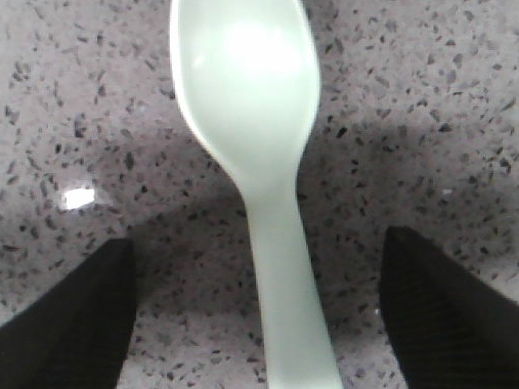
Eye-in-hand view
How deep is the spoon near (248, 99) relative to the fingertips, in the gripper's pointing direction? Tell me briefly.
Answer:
Looks like 1.2cm.
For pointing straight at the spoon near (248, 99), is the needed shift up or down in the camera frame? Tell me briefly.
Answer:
Up, in its own frame.
